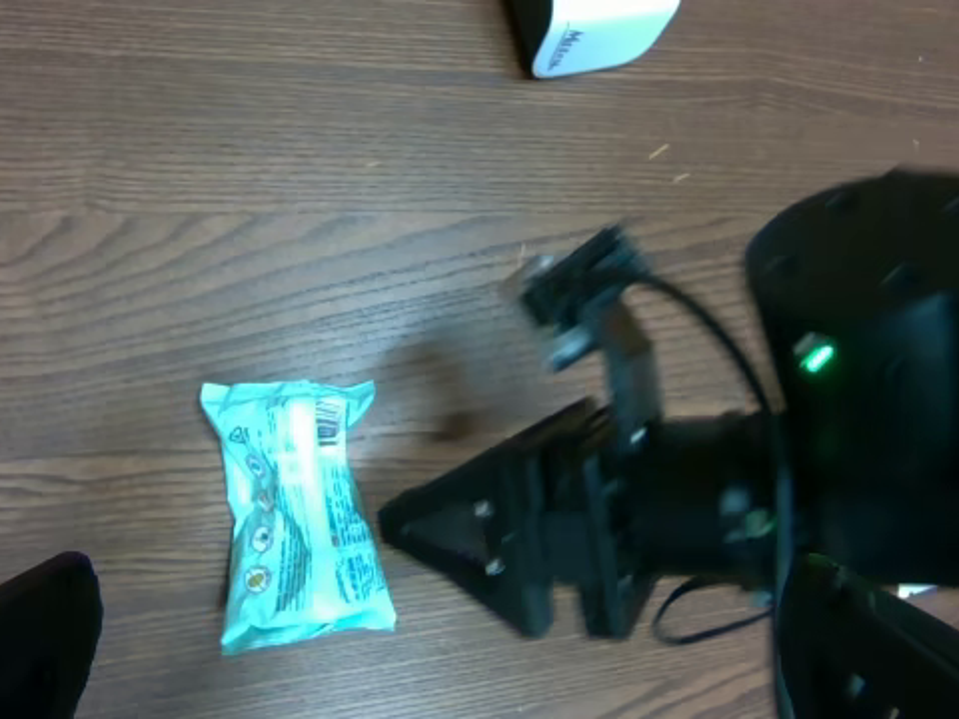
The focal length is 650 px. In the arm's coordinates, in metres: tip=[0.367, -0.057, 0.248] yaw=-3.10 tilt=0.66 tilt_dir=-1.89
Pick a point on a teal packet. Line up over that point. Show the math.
Teal packet: at (308, 580)
Where the gripper would land: (299, 502)
Error right in the picture ≈ 0.006 m
Error up in the picture ≈ -0.035 m
Picture right, in the arm's axes = (cos(yaw), sin(yaw)) = (cos(-3.10), sin(-3.10)) = (-0.999, -0.042)
Picture up, in the arm's axes = (-sin(yaw), cos(yaw)) = (0.042, -0.999)
Move = error right × picture right + error up × picture up = 0.006 × (-0.999, -0.042) + (-0.035) × (0.042, -0.999) = (-0.007, 0.035) m
Target = tip + move = (0.367, -0.057) + (-0.007, 0.035) = (0.360, -0.022) m
Length of the move = √((-0.007)² + 0.035²) = 0.036 m
Lined up already (within 0.02 m)? 0.036 ≥ 0.02, so no
